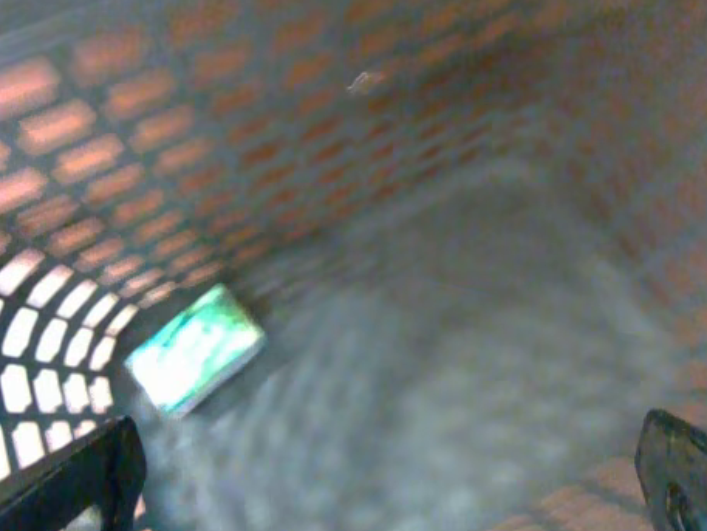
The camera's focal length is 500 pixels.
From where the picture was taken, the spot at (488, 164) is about 383 mm away.
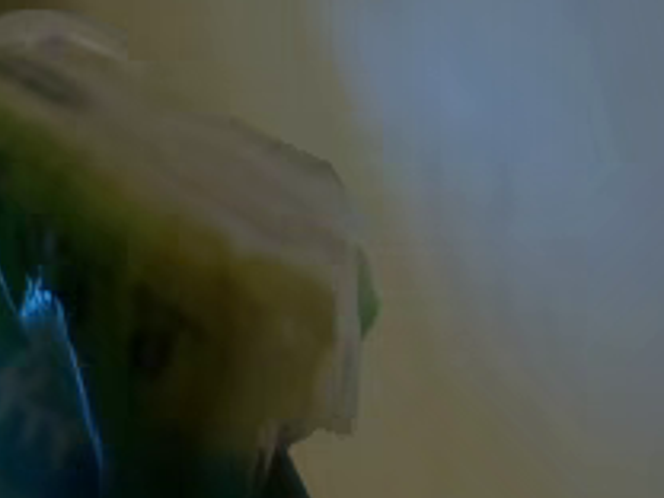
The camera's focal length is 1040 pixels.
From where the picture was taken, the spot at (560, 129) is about 192 mm away.
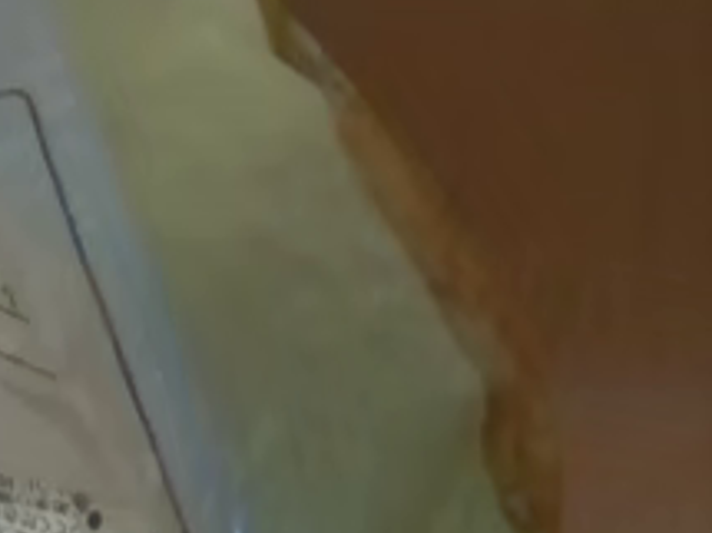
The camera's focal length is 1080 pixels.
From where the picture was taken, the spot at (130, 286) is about 77 mm away.
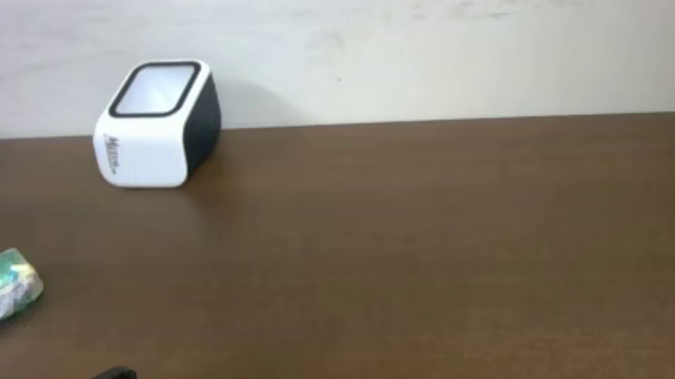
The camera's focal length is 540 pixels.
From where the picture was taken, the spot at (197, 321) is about 366 mm away.
